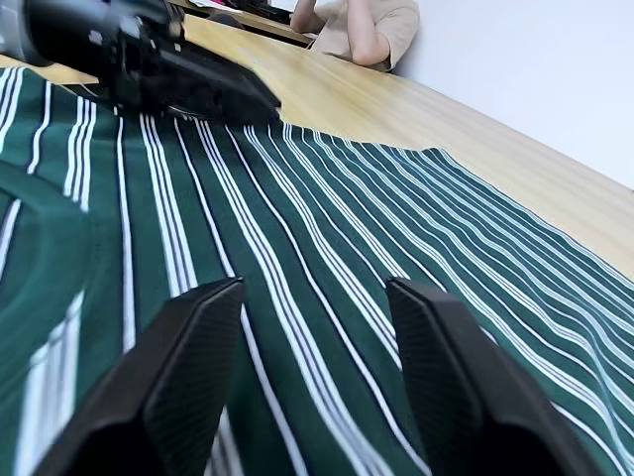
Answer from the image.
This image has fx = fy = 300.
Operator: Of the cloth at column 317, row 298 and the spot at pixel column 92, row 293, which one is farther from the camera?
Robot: cloth at column 317, row 298
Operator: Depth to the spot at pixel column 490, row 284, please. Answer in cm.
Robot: 21.3
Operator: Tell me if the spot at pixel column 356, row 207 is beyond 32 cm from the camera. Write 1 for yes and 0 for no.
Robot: 0
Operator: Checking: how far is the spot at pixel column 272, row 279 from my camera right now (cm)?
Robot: 15.4
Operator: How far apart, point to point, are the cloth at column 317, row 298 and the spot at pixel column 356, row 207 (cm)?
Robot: 11.1
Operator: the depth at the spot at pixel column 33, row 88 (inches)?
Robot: 8.1
